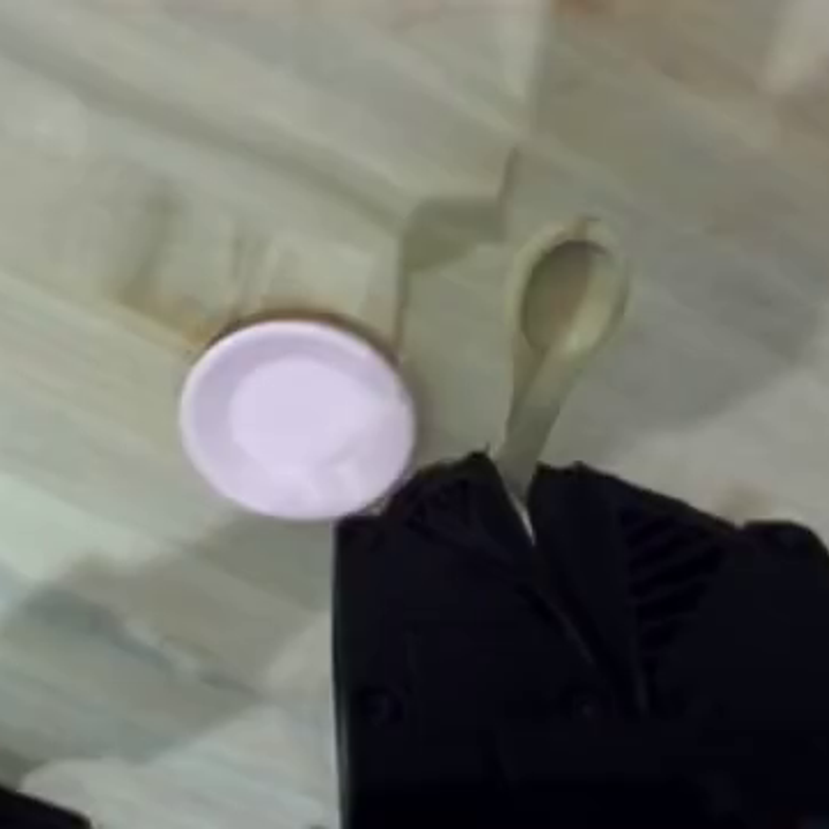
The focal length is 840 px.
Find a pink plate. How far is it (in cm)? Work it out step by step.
Position in the image: (295, 401)
Endpoints: (180, 420), (413, 420)
Size in pixels = 413 - 180 = 233 px
Actual size ~ 7.9 cm
Distance = focal length * actual size / size in pixels = 840 * 7.9 / 233 = 28.5 cm
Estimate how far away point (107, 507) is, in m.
0.324
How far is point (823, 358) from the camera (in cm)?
26.8
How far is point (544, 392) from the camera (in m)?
0.194
